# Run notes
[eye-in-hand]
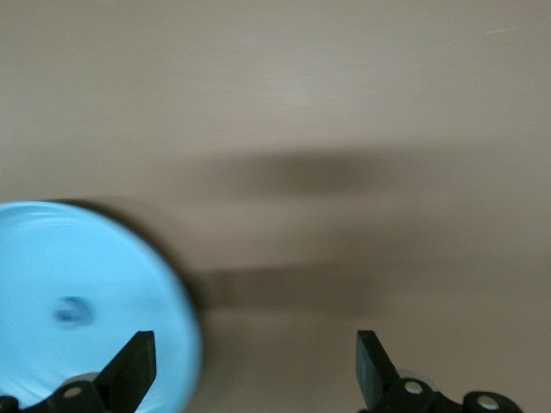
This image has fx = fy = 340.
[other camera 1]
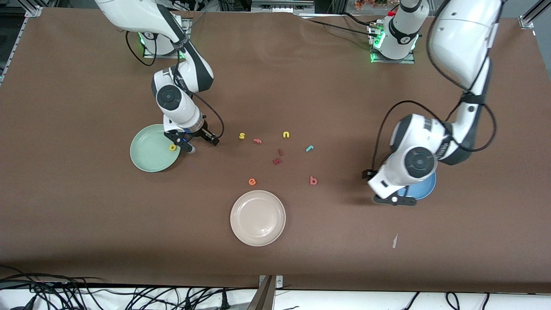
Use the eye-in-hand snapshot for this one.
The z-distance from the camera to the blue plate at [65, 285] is 0.25m.
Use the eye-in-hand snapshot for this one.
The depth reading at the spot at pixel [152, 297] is 0.24m.
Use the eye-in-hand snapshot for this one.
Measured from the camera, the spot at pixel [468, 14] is 0.20m away.
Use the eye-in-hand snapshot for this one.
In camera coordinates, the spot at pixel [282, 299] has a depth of 0.25m.
